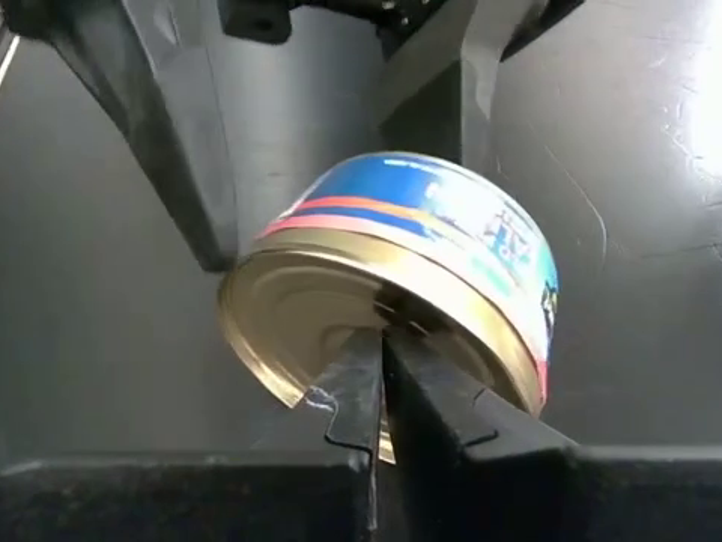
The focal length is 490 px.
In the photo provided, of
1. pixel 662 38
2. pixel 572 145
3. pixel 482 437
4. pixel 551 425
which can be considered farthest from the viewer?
pixel 662 38

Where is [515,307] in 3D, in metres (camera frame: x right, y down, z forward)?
(0.030, 0.007, 0.098)

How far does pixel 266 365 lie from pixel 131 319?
3.59 inches

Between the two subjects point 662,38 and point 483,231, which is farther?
point 662,38

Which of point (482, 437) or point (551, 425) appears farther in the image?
point (551, 425)

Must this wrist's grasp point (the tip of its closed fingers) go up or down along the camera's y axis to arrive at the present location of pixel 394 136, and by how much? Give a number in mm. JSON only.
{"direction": "up", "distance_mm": 61}

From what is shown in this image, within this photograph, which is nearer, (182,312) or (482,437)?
(482,437)

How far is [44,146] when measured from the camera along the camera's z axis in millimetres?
256

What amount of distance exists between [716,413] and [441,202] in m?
0.13

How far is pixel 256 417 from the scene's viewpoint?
0.543ft

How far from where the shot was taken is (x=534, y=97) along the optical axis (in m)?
0.26

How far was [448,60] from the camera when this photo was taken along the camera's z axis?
0.14 metres

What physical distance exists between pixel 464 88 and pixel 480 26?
0.02 metres

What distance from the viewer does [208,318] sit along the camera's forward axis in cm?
18.9

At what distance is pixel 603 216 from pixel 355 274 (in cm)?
16.1

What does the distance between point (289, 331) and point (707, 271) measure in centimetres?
17.2

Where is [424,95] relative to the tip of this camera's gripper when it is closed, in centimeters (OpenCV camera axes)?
(1.2, -6.9, 3.4)

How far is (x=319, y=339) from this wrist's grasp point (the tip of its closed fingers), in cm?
1.8

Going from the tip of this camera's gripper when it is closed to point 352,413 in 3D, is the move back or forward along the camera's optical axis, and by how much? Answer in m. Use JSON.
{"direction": "back", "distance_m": 0.043}

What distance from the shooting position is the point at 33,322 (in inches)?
7.50

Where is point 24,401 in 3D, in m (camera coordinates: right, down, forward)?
(-0.122, 0.047, 0.171)

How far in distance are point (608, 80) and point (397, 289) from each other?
0.24 m

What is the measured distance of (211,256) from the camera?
0.317 ft

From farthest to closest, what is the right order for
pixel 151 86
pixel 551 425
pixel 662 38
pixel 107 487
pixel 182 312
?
pixel 662 38 → pixel 182 312 → pixel 551 425 → pixel 151 86 → pixel 107 487

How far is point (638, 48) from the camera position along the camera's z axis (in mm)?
288

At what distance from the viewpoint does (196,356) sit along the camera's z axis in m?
0.18

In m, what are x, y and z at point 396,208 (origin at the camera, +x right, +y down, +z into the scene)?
(0.007, -0.013, 0.102)
